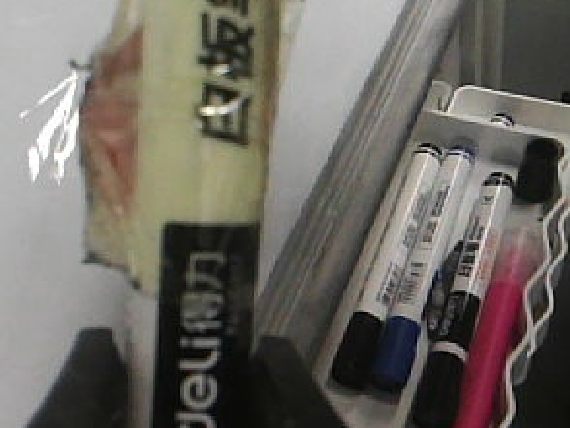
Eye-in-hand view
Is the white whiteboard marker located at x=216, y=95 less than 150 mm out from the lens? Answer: yes
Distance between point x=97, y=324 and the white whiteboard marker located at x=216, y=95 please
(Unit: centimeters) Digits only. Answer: 12.6
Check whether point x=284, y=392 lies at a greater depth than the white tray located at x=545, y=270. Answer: no
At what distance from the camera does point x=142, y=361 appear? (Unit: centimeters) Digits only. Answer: 10.0
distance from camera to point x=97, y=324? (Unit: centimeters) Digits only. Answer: 21.4
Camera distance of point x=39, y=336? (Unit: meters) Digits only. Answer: 0.203
